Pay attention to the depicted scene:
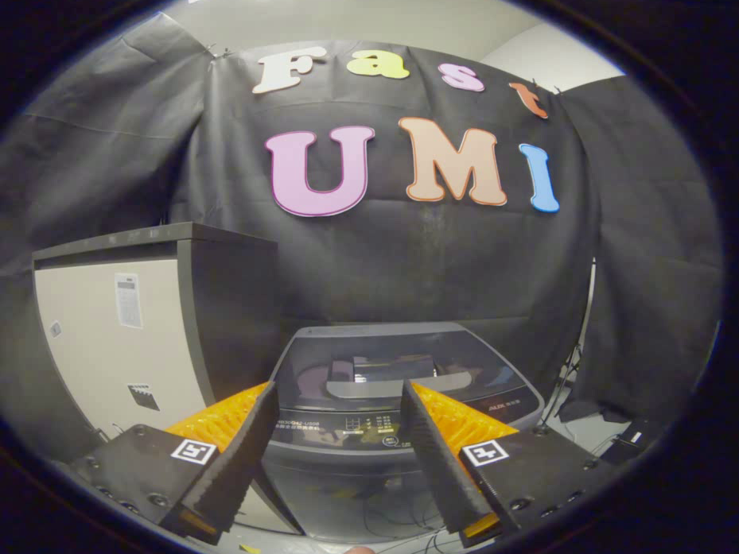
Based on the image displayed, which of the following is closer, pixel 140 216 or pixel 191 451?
pixel 191 451

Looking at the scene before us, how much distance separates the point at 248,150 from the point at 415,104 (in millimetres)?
443

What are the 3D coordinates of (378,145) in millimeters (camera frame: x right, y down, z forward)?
(26, -348, 530)

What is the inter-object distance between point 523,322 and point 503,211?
0.335 m

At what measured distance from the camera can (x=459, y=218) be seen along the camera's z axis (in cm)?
56.4

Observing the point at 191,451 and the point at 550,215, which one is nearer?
the point at 191,451

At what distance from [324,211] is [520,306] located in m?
0.556

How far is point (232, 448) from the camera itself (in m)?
0.067

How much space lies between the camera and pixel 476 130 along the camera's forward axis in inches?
21.34

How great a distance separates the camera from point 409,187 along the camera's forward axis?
0.545 metres

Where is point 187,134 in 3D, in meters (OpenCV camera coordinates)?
(-0.485, -0.460, 0.477)

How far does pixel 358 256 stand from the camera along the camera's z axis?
55.6 centimetres

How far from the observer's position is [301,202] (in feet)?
1.745

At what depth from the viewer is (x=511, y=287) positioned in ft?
1.952

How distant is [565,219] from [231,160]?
92.7 cm

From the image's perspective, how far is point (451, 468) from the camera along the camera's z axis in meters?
0.063

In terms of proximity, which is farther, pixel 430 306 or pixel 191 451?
pixel 430 306
